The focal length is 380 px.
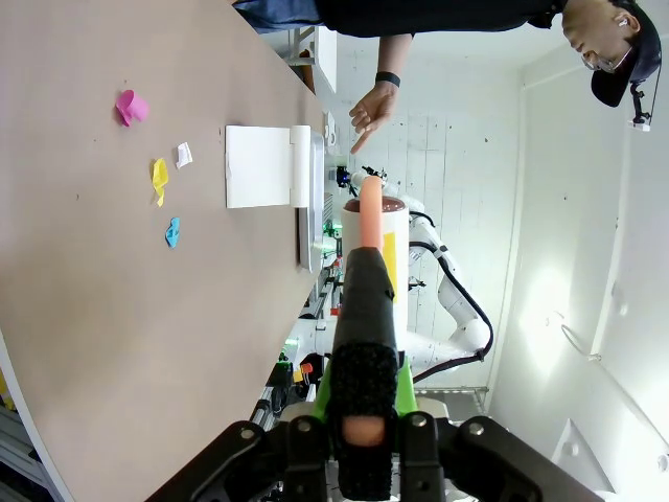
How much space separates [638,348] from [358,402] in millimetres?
2435

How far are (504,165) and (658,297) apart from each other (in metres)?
2.427

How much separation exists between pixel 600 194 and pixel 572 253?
0.593m

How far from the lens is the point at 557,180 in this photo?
2.836 m

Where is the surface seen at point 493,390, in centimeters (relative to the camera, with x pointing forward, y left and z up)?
(427.2, -187.8, -146.9)

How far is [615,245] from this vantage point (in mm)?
2025

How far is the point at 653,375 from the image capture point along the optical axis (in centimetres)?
154.5

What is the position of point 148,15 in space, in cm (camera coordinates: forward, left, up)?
(22.9, 15.7, 20.9)

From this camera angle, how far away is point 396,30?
2.056 feet

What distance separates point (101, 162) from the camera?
0.700 feet

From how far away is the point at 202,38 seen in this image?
0.330 meters

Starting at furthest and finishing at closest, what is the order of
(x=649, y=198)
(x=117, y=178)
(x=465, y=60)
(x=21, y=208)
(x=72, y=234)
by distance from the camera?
(x=465, y=60), (x=649, y=198), (x=117, y=178), (x=72, y=234), (x=21, y=208)

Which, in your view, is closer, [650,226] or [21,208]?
[21,208]

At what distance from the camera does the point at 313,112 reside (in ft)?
3.428

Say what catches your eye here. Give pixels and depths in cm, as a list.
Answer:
- lint roller (366, 304): 12.4 cm

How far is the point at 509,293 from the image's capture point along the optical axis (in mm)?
4026

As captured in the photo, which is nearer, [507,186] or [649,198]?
[649,198]

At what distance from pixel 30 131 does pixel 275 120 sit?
1.798ft
